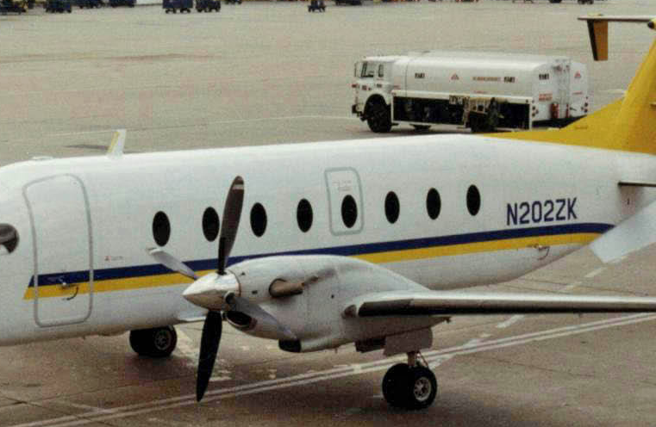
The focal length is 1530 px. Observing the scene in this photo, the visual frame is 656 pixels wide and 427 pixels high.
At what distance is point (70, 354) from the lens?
23769mm

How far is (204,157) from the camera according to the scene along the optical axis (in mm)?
21791

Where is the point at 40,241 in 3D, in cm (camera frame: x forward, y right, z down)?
(1976, -371, 36)

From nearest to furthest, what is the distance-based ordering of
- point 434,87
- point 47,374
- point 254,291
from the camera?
point 254,291, point 47,374, point 434,87

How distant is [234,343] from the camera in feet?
80.5

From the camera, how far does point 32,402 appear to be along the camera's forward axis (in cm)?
2108

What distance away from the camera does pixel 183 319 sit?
21.1 metres

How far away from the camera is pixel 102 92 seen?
68.4 metres

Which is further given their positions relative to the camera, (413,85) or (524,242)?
(413,85)

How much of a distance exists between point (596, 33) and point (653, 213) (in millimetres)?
4169

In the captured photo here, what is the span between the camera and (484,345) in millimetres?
24644

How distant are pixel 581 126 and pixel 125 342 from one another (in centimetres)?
831

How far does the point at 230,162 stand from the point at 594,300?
18.5 ft

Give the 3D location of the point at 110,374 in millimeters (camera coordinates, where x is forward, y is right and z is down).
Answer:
(22602, -3209, 2388)

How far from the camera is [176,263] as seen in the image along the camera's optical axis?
19.5 meters

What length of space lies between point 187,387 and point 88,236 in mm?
3129

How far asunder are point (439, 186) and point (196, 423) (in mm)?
5491

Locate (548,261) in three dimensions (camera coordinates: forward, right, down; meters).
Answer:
(24.65, 3.54, 0.77)

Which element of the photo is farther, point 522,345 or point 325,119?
point 325,119

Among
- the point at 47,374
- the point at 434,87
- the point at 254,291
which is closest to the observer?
the point at 254,291

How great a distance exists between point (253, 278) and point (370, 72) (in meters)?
37.8

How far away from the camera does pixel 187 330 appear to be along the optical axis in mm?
25772
